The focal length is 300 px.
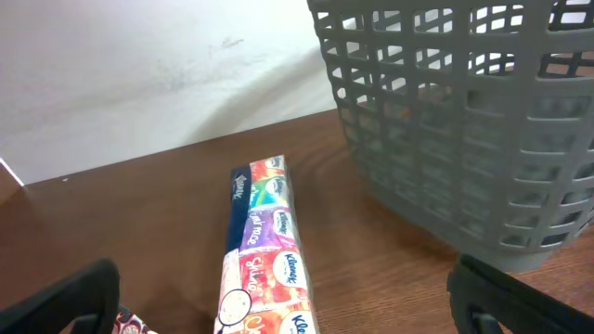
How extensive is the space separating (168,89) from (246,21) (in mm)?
189

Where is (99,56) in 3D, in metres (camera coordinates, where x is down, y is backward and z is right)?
(-0.192, -0.511, -0.340)

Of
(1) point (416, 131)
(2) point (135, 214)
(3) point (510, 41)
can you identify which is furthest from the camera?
(2) point (135, 214)

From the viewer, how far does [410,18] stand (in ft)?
0.590

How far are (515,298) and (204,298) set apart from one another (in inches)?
11.80

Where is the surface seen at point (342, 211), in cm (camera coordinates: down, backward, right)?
(5.4, -37.0, 5.5)

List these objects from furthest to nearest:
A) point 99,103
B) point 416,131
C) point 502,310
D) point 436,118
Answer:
1. point 99,103
2. point 416,131
3. point 436,118
4. point 502,310

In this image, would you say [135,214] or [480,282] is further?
[135,214]

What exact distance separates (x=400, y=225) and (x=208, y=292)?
8.55 inches

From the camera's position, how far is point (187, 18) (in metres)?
0.500

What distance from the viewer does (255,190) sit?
33.4cm

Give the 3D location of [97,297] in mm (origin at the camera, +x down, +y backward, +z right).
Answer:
(31, -72, -48)

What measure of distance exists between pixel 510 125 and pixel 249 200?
0.237 metres

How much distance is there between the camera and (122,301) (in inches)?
3.28

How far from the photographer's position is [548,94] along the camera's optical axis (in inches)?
5.85

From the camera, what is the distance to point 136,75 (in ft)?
1.756

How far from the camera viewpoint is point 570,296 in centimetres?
23.6

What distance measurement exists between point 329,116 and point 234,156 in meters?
0.204

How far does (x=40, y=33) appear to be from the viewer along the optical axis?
1.588 feet

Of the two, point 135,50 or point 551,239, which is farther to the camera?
point 135,50

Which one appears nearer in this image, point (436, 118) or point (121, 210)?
point (436, 118)

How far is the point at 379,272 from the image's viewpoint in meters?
0.290

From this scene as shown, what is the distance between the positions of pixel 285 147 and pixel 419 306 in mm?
343
